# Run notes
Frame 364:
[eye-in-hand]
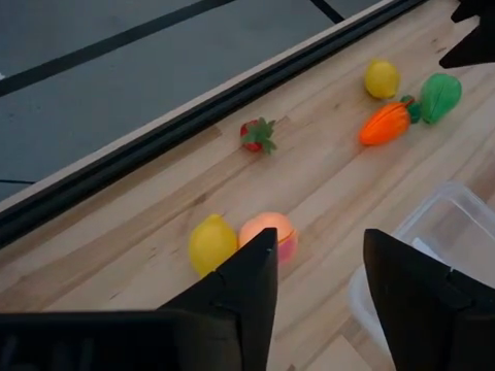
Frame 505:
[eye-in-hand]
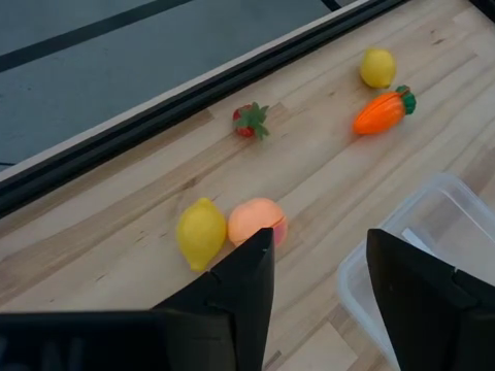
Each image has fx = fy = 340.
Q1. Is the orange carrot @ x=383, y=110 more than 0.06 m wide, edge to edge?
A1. No.

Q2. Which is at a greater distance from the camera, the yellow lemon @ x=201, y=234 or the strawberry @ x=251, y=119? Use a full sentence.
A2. Of the yellow lemon @ x=201, y=234 and the strawberry @ x=251, y=119, the more remote from the camera is the strawberry.

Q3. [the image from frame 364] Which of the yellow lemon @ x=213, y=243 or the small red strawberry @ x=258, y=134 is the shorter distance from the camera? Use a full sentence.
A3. From the camera's viewpoint, the closer of the yellow lemon @ x=213, y=243 and the small red strawberry @ x=258, y=134 is the yellow lemon.

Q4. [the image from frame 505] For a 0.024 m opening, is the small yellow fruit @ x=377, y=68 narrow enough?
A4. No.

